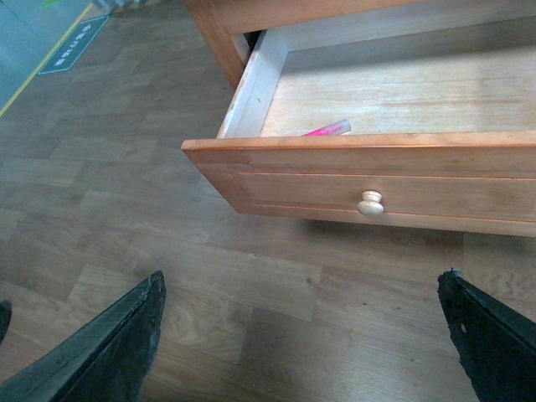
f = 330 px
Query: How much jaw opening does the round wooden knob near [369, 207] require (cm)? No need to be exact.
Result: 2
Query: Who is nearer to the camera, the round wooden knob near [369, 207] or the pink marker near [339, 127]?
Result: round wooden knob
Query: Give me the depth of the drawer near [430, 79]. Answer in cm. No need to be exact.
Result: 41
